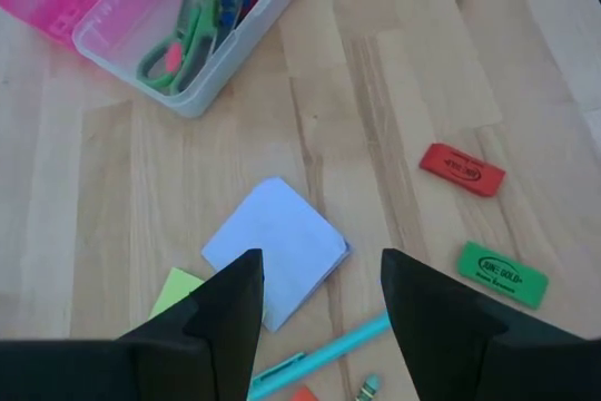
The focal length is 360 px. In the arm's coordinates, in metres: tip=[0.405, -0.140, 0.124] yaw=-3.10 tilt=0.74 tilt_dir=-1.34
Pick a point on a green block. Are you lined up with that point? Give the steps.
Green block: pixel (492, 269)
Spot straight below the gripper: (341, 308)
Gap right in the image ~ 0.090 m
Gap up in the image ~ 0.019 m
Image right, in the arm's axes = (cos(yaw), sin(yaw)) = (cos(-3.10), sin(-3.10)) = (-0.999, -0.042)
Image up, in the arm's axes = (-sin(yaw), cos(yaw)) = (0.042, -0.999)
Move = gap right * image right + gap up * image up = 0.090 * (-0.999, -0.042) + 0.019 * (0.042, -0.999) = (-0.089, -0.023) m
Target = tip + move = (0.405, -0.140) + (-0.089, -0.023) = (0.316, -0.163) m
Length of the move = sqrt((-0.089)**2 + (-0.023)**2) = 0.092 m
Lined up (within 0.02 m)? 0.092 >= 0.02, so no
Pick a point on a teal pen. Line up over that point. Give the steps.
Teal pen: pixel (304, 363)
Spot straight below the gripper: (341, 308)
Gap right in the image ~ -0.023 m
Gap up in the image ~ -0.032 m
Image right, in the arm's axes = (cos(yaw), sin(yaw)) = (cos(-3.10), sin(-3.10)) = (-0.999, -0.042)
Image up, in the arm's axes = (-sin(yaw), cos(yaw)) = (0.042, -0.999)
Move = gap right * image right + gap up * image up = -0.023 * (-0.999, -0.042) + (-0.032) * (0.042, -0.999) = (0.022, 0.033) m
Target = tip + move = (0.405, -0.140) + (0.022, 0.033) = (0.427, -0.107) m
Length of the move = sqrt(0.022**2 + 0.033**2) = 0.040 m
Lined up before the move (within 0.02 m)? 0.040 >= 0.02, so no
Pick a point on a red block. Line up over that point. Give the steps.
Red block: pixel (474, 174)
Spot straight below the gripper: (341, 308)
Gap right in the image ~ 0.089 m
Gap up in the image ~ 0.079 m
Image right, in the arm's axes = (cos(yaw), sin(yaw)) = (cos(-3.10), sin(-3.10)) = (-0.999, -0.042)
Image up, in the arm's axes = (-sin(yaw), cos(yaw)) = (0.042, -0.999)
Move = gap right * image right + gap up * image up = 0.089 * (-0.999, -0.042) + 0.079 * (0.042, -0.999) = (-0.086, -0.083) m
Target = tip + move = (0.405, -0.140) + (-0.086, -0.083) = (0.319, -0.223) m
Length of the move = sqrt((-0.086)**2 + (-0.083)**2) = 0.120 m
Lined up before the move (within 0.02 m)? 0.120 >= 0.02, so no
